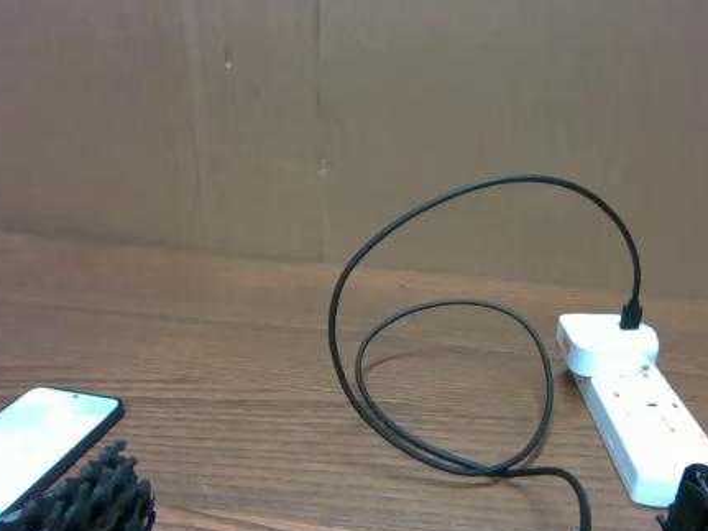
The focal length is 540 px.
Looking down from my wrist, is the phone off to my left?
Yes

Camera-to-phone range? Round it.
32 centimetres

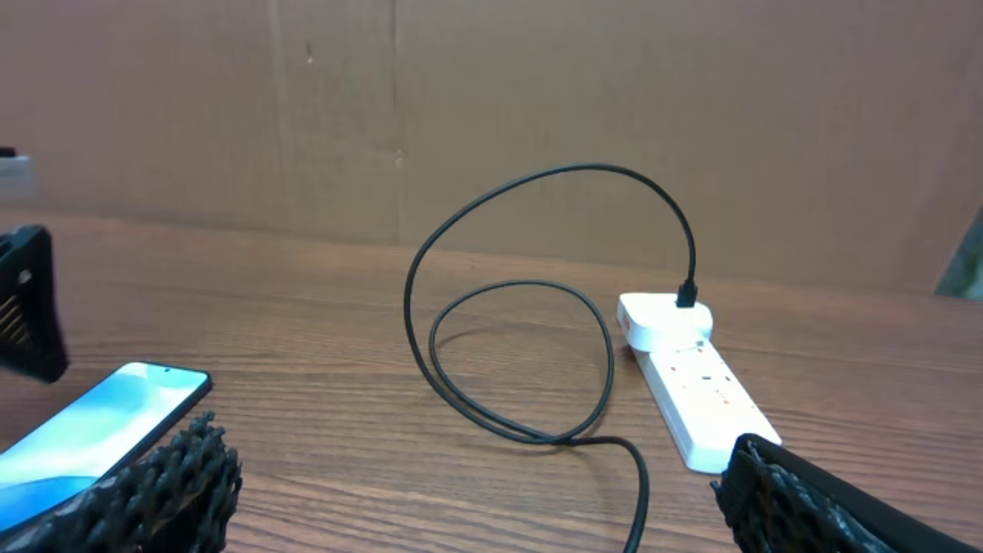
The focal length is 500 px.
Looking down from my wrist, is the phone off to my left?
Yes

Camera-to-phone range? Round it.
32 centimetres

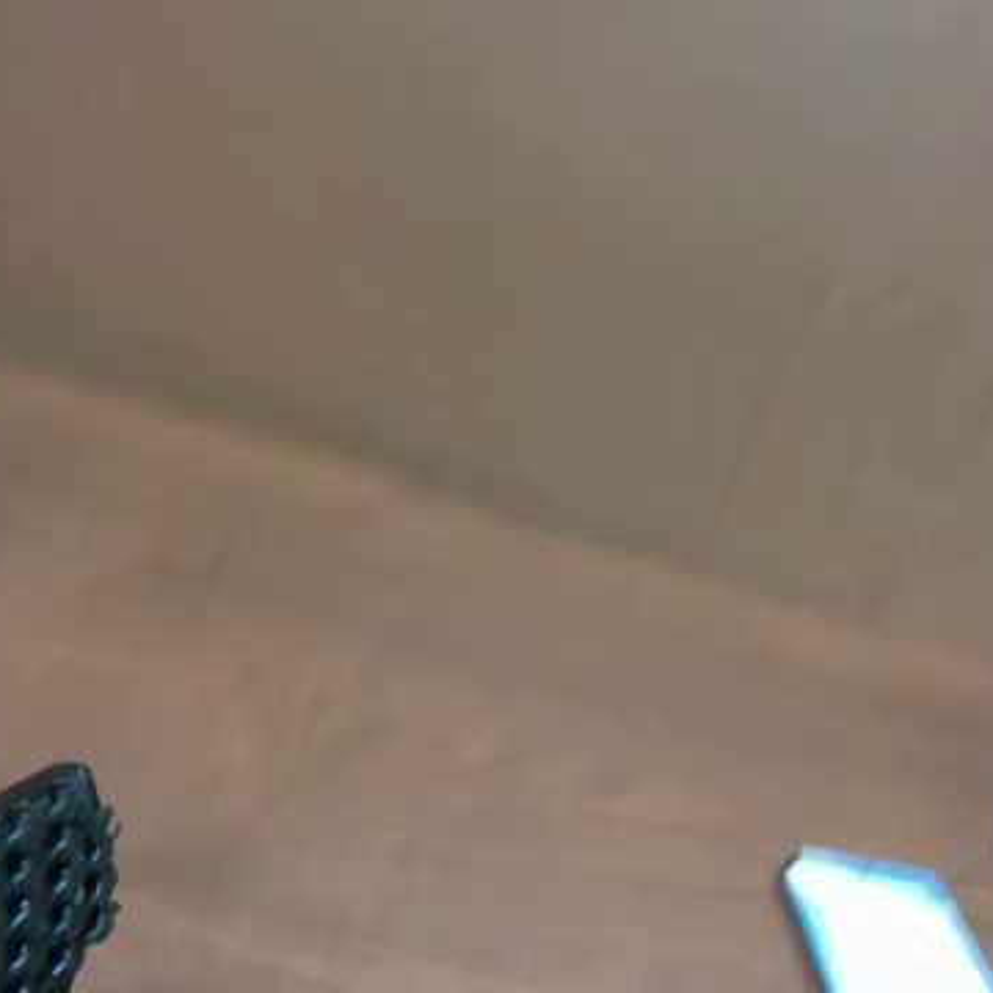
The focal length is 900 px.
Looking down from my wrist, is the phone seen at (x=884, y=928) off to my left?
No

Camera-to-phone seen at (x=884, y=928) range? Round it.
37 centimetres

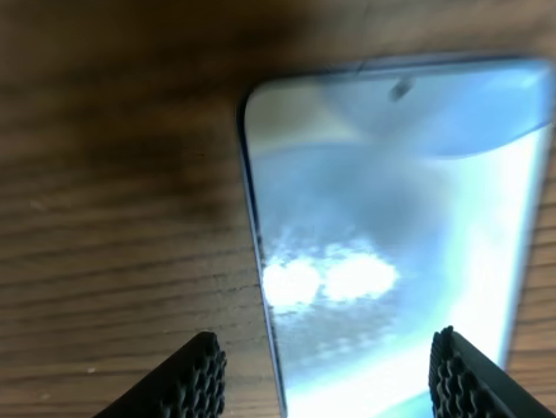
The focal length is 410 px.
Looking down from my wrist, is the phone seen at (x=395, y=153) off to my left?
No

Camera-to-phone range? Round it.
11 centimetres

